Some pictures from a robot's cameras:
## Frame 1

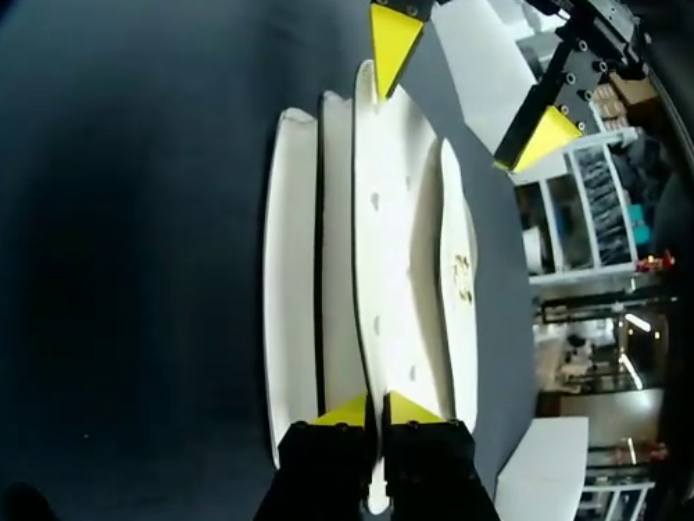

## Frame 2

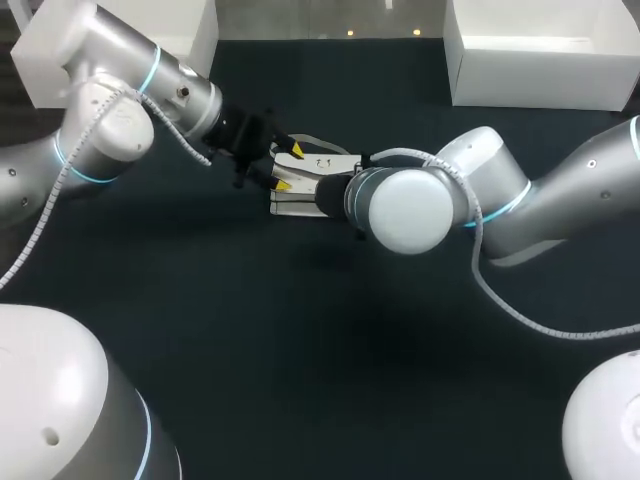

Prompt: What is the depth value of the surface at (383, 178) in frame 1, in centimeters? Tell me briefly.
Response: 12.2cm from the camera.

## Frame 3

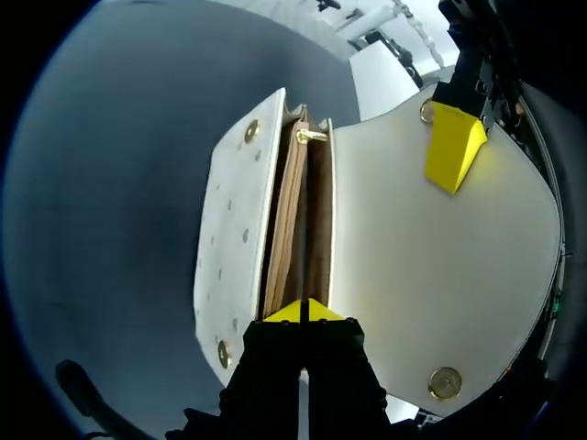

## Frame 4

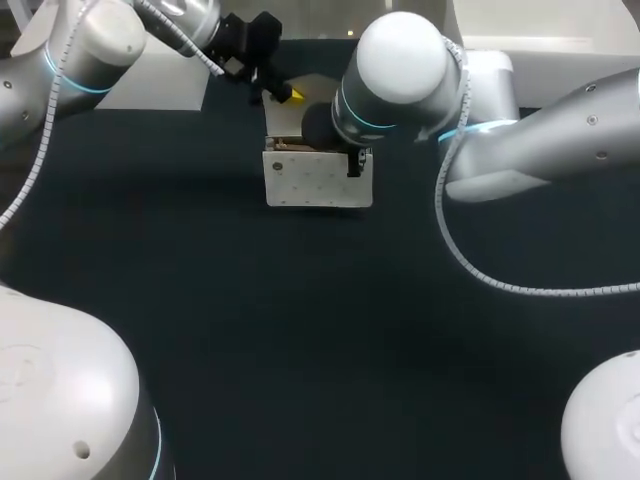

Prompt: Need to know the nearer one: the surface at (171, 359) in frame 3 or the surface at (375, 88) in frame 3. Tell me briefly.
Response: Going with the surface at (171, 359) in frame 3.

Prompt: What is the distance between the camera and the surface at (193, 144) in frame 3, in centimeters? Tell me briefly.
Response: Around 19.0cm.

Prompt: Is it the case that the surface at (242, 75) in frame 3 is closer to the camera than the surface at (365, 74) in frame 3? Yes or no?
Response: Yes

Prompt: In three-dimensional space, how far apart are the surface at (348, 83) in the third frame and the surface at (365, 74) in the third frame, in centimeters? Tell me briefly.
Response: About 7.6cm, straight-line.

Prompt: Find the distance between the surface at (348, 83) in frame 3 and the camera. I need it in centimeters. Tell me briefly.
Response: 42.4cm.

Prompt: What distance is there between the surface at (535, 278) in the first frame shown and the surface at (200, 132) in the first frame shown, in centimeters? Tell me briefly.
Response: Estimated: 244.7cm.

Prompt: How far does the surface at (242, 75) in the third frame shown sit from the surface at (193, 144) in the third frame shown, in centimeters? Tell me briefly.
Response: Looks like 15.5cm.

